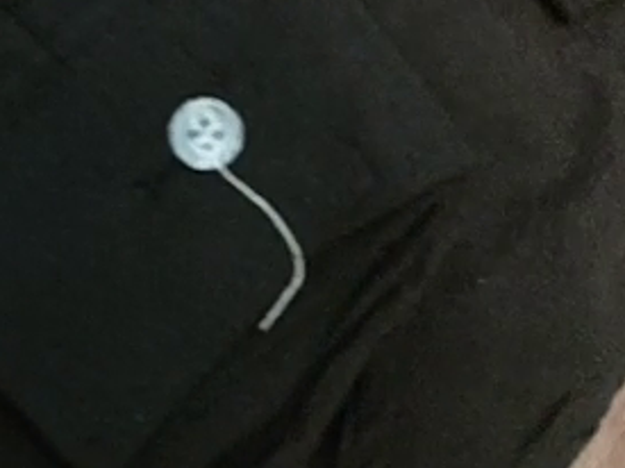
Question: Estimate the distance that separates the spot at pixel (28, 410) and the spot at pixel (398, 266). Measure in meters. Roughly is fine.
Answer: 0.07 m

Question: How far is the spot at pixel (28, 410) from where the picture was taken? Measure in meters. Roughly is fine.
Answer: 0.11 m

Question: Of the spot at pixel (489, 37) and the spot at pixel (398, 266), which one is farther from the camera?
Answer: the spot at pixel (489, 37)

